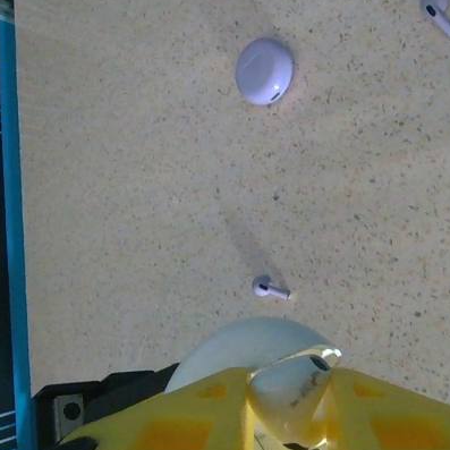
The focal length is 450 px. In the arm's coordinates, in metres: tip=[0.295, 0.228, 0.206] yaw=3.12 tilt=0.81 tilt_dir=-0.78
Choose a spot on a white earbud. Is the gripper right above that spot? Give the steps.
White earbud: at (288, 387)
Where the gripper would land: (289, 391)
Gap right in the image ≈ 0.002 m
Gap up in the image ≈ 0.002 m
Image right, in the arm's axes = (cos(yaw), sin(yaw)) = (cos(3.12), sin(3.12)) = (-1.000, 0.022)
Image up, in the arm's axes = (-sin(yaw), cos(yaw)) = (-0.022, -1.000)
Move = gap right * image right + gap up * image up = 0.002 * (-1.000, 0.022) + 0.002 * (-0.022, -1.000) = (-0.002, -0.002) m
New position = tip + move = (0.295, 0.228) + (-0.002, -0.002) = (0.293, 0.226) m
Length of the move = sqrt((-0.002)^2 + (-0.002)^2) = 0.003 m
Lined up (within 0.02 m)? 0.003 < 0.02, so yes
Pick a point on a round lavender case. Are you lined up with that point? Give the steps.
Round lavender case: at (264, 70)
Where the gripper would land: (289, 391)
Gap right in the image ≈ -0.150 m
Gap up in the image ≈ 0.166 m
Image right, in the arm's axes = (cos(yaw), sin(yaw)) = (cos(3.12), sin(3.12)) = (-1.000, 0.022)
Image up, in the arm's axes = (-sin(yaw), cos(yaw)) = (-0.022, -1.000)
Move = gap right * image right + gap up * image up = -0.150 * (-1.000, 0.022) + 0.166 * (-0.022, -1.000) = (0.146, -0.169) m
New position = tip + move = (0.295, 0.228) + (0.146, -0.169) = (0.441, 0.059) m
Length of the move = sqrt(0.146^2 + (-0.169)^2) = 0.223 m
Lined up (within 0.02 m)? 0.223 >= 0.02, so no
